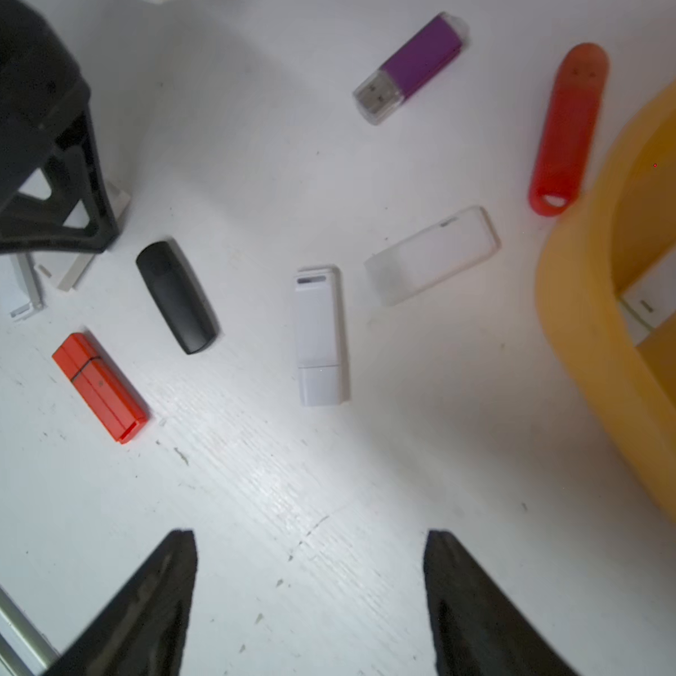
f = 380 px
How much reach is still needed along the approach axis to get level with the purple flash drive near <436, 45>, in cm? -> Something like 13.0 cm.
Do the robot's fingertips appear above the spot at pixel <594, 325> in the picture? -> No.
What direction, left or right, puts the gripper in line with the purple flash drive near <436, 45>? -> Confirmed: right.
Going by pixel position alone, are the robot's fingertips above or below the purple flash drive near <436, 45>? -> In the photo, the robot's fingertips are below the purple flash drive near <436, 45>.
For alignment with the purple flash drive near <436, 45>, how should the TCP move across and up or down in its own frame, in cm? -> Shift 5.6 cm to the right and 11.8 cm up.
